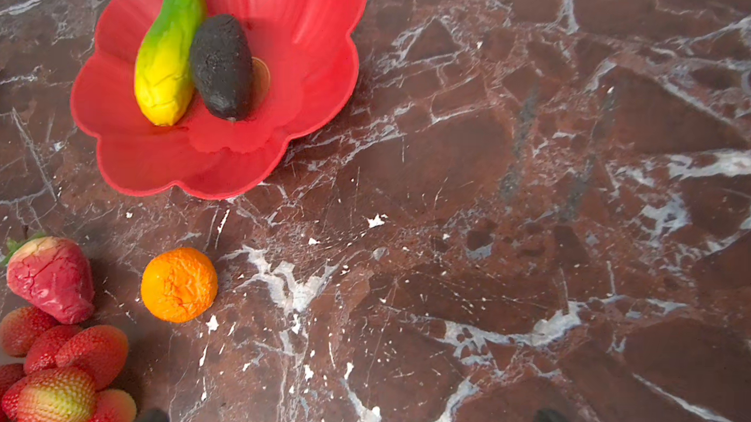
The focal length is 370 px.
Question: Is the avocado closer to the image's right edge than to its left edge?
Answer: no

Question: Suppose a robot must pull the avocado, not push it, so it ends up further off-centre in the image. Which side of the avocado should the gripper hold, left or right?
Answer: left

